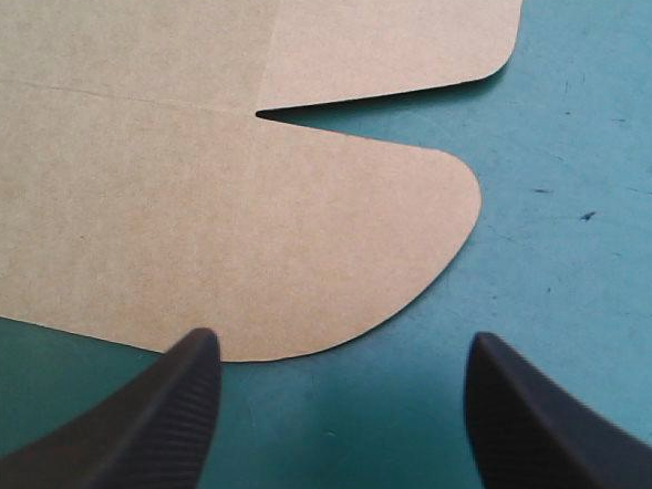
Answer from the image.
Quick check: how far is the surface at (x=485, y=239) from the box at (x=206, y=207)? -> around 0.111 m
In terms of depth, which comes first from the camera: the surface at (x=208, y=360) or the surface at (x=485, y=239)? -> the surface at (x=208, y=360)
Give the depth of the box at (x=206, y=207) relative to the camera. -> around 0.224 m
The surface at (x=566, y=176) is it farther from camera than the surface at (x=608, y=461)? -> yes
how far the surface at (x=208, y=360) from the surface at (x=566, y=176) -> around 0.158 m
